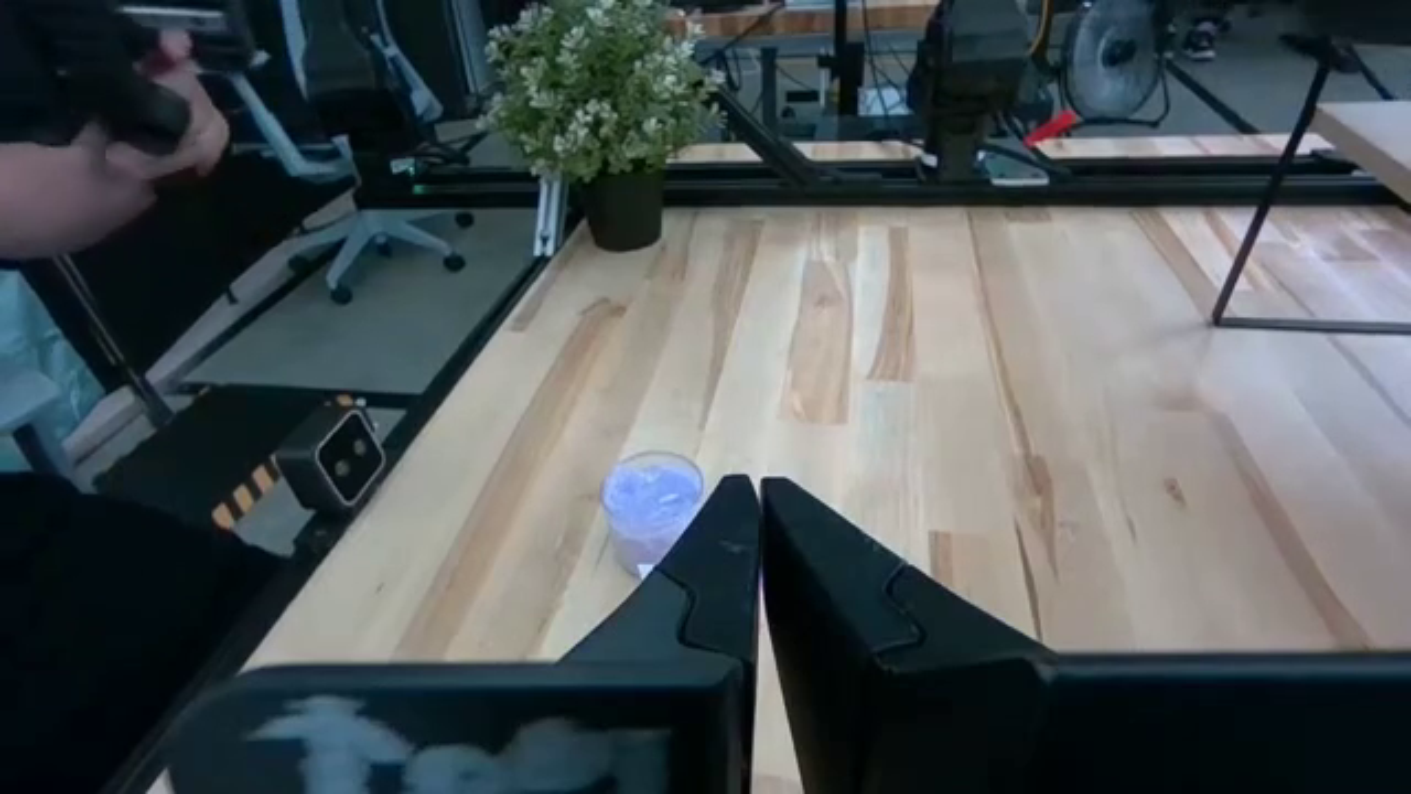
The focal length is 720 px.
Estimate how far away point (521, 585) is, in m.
0.365
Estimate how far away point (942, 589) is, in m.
0.072
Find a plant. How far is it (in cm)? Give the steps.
Location: (600, 111)
Edges: (503, 90), (713, 90)
Size in pixels = 713 − 503 = 210 px
Real size ≈ 16.5 cm
Distance from the camera = focal length × real size / size in pixels = 720 × 16.5 / 210 = 56.6 cm
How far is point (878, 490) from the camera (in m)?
0.397
